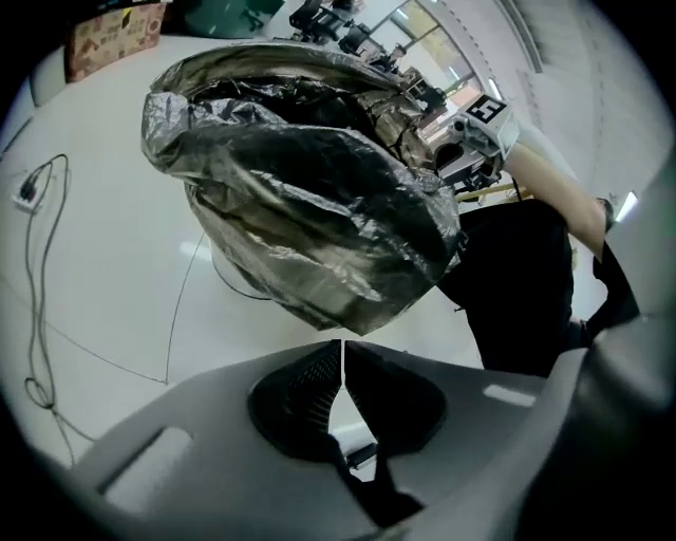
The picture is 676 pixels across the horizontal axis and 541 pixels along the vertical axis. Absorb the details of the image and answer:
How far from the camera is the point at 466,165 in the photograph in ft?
0.566

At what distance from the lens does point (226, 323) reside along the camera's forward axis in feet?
0.868

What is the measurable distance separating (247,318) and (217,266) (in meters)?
0.122

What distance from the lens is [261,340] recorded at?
29.5 cm

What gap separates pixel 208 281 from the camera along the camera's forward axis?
0.264 meters

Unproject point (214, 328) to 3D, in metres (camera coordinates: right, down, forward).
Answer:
(-0.240, 0.120, 0.249)

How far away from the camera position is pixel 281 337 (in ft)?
1.053

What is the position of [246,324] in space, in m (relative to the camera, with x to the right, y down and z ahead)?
(-0.190, 0.121, 0.287)

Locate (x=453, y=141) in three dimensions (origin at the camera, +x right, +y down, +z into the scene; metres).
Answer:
(0.179, -0.196, 0.181)

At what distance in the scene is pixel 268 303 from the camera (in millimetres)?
327

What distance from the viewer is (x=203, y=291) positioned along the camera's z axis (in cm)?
25.4

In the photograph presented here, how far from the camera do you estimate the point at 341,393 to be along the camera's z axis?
1.105ft

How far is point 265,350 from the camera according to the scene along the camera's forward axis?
0.294 metres
